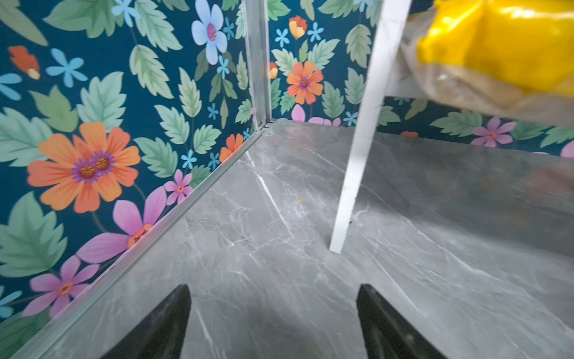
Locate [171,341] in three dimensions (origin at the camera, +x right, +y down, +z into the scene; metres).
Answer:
(-0.039, 0.057, 0.076)

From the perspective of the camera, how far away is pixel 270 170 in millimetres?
333

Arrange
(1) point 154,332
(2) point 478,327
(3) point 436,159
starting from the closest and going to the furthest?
(1) point 154,332
(2) point 478,327
(3) point 436,159

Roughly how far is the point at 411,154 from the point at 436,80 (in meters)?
0.346

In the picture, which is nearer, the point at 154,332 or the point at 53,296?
the point at 154,332

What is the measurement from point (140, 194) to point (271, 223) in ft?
0.648

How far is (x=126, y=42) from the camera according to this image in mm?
241

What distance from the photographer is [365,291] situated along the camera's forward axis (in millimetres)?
84

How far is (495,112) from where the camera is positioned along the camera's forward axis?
66 mm

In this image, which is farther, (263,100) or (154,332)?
(263,100)

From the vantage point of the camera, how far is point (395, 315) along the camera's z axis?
2.79 inches

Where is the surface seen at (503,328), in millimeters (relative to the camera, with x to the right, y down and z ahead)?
(179, 107, 157)

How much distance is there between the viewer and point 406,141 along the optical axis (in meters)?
0.390

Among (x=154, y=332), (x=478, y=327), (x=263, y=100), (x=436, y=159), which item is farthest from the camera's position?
(x=263, y=100)

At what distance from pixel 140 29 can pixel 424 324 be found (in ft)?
1.368

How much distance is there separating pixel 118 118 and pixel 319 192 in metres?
0.274

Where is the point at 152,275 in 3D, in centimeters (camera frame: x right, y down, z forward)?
(-12.4, 8.9, 20.3)

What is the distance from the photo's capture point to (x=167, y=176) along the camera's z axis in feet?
1.072

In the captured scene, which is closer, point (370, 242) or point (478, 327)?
point (478, 327)

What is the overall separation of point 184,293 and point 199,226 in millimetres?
173

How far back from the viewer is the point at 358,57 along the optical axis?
405mm

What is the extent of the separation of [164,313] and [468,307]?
0.760 ft

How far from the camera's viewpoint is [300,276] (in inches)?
7.69
